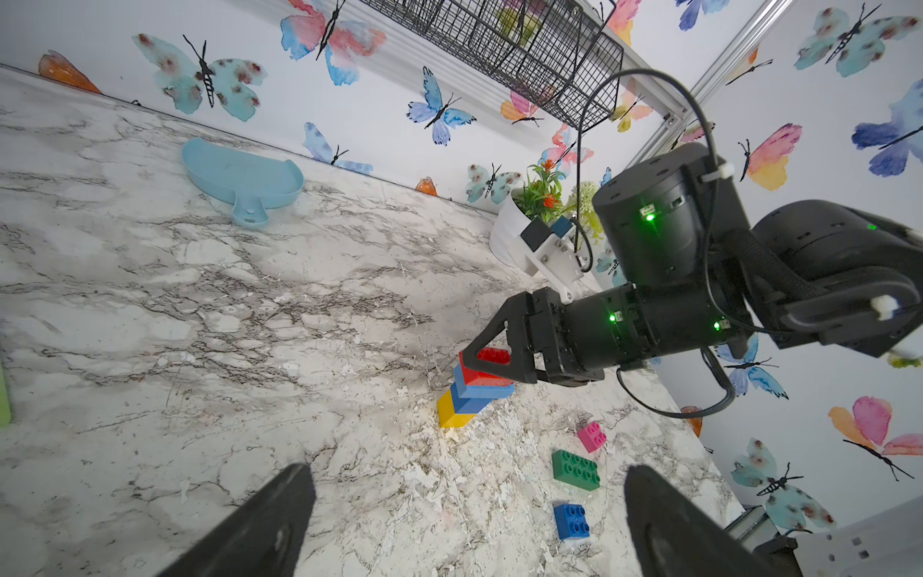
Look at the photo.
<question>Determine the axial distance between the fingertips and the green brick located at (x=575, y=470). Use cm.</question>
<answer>Looks like 22.2 centimetres.</answer>
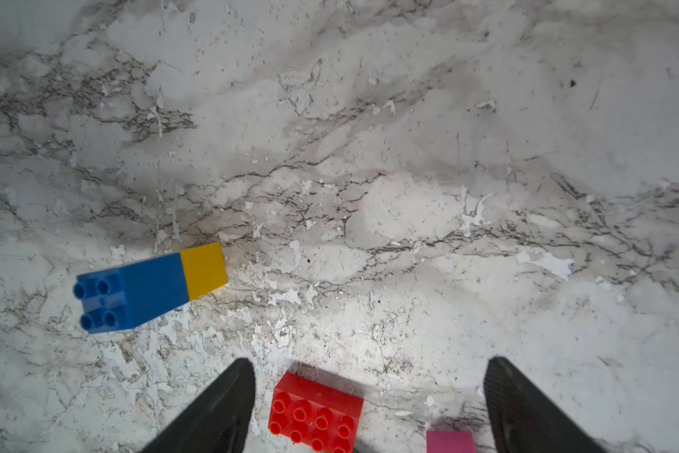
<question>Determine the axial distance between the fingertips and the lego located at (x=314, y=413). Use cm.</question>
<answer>Looks like 5.8 centimetres.</answer>
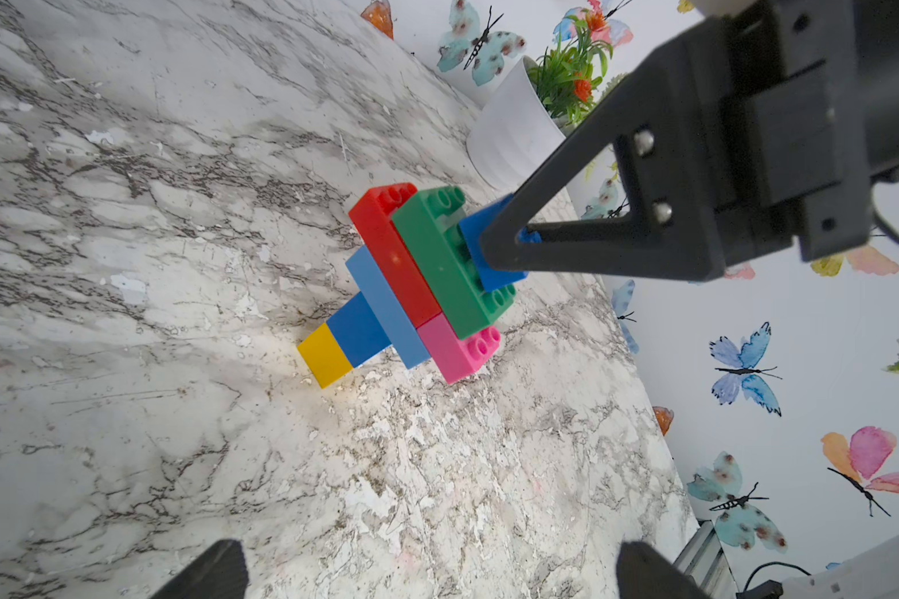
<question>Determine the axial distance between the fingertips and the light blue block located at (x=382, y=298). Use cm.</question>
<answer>Looks like 10.6 centimetres.</answer>
